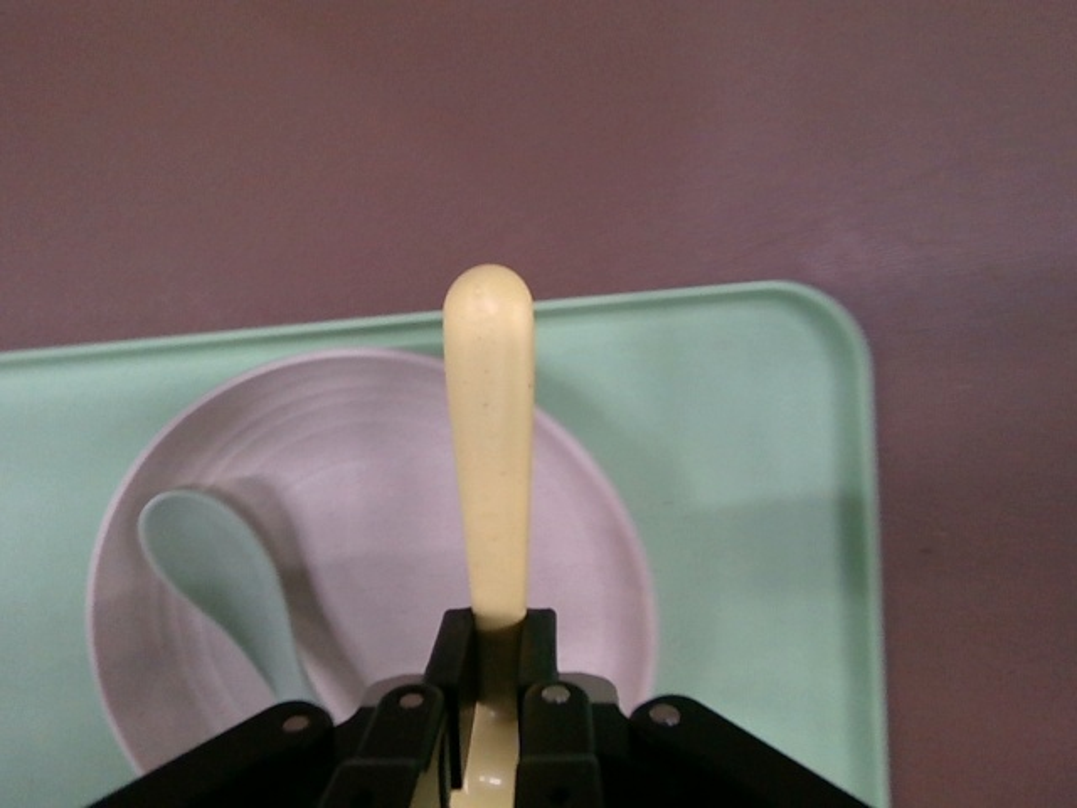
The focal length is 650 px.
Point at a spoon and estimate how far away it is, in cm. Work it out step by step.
Location: (217, 573)
Endpoints: (156, 497), (297, 651)
Apparent size = sqrt((297 - 156)^2 + (651 - 497)^2) = 209 px
Actual size: about 7.4 cm
Depth = focal length * actual size / apparent size = 650 * 7.4 / 209 = 23.0 cm
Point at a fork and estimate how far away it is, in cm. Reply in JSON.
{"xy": [488, 440], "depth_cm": 12.7}
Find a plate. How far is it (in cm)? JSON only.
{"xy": [574, 504], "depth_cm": 23.9}
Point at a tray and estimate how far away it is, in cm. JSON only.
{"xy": [758, 504], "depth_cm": 23.8}
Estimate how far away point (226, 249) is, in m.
0.238
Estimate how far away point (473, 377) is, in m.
0.122
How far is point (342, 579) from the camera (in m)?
0.242
